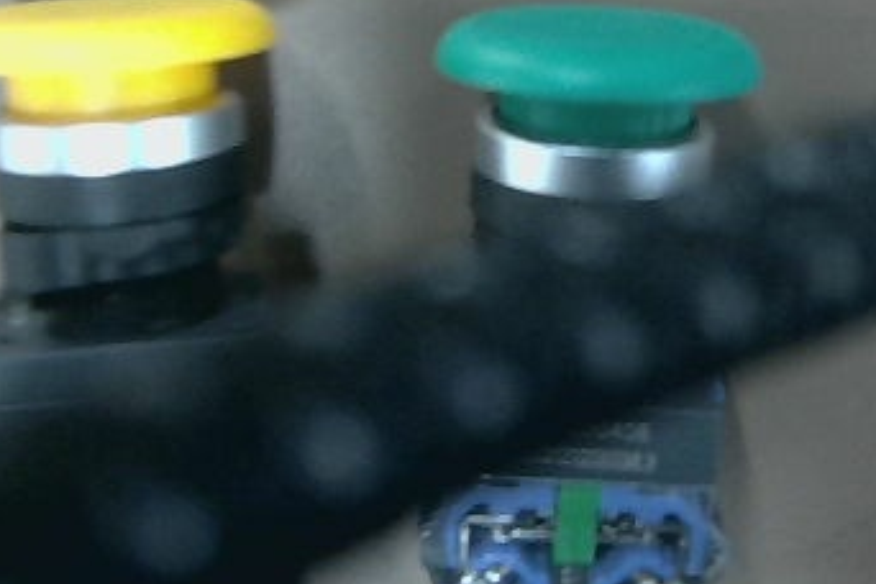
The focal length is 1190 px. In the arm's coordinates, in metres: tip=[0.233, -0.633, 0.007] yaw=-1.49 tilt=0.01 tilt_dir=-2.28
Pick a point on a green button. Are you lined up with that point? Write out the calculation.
Green button: pixel (580, 75)
Spot straight below the gripper: (619, 545)
Gap right in the picture: about -0.005 m
Gap up in the picture: about 0.065 m
Picture right, in the arm's axes = (cos(yaw), sin(yaw)) = (cos(-1.49), sin(-1.49)) = (0.081, -0.997)
Picture up, in the arm's axes = (-sin(yaw), cos(yaw)) = (0.997, 0.081)
Move = gap right * picture right + gap up * picture up = -0.005 * (0.081, -0.997) + 0.065 * (0.997, 0.081) = (0.064, 0.010) m
New position = tip + move = (0.233, -0.633) + (0.064, 0.010) = (0.297, -0.623) m
Distance to move = sqrt(0.064^2 + 0.010^2) = 0.065 m
Lined up (within 0.02 m)? 0.065 >= 0.02, so no
